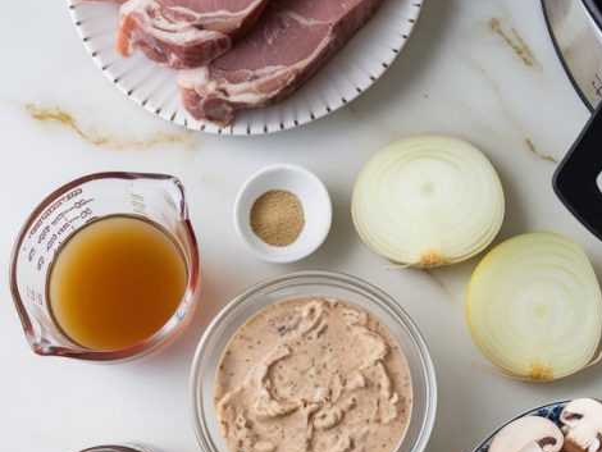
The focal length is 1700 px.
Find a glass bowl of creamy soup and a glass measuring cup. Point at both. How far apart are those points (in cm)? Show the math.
Glass bowl of creamy soup: pixel (314, 395), depth: about 97.5 cm
Glass measuring cup: pixel (72, 219), depth: about 99.4 cm
Gap across the image: about 17.4 cm
Depth gap = 99.4 - 97.5 = 1.9 cm
Total distance = sqrt(gap across the image^2 + depth gap^2) = sqrt(17.4^2 + 1.9^2) = 17.5 cm
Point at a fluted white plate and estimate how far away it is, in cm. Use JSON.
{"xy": [342, 62], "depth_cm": 99.8}
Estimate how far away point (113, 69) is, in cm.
99.6
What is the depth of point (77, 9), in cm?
99.6
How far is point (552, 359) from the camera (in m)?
0.99
